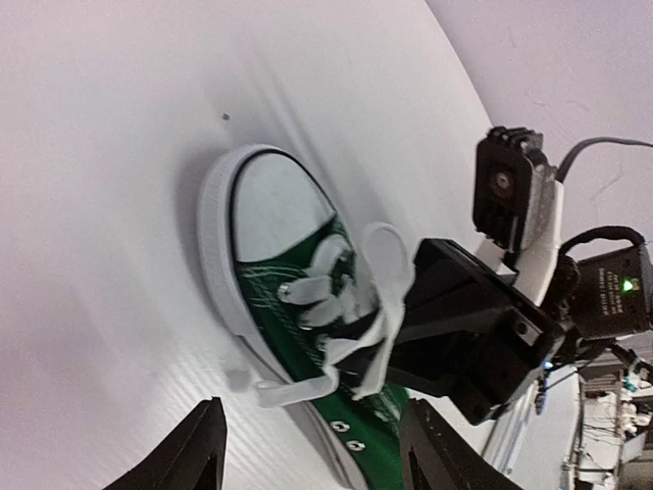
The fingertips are 9.5 cm off the work surface.
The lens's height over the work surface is 17.6 cm.
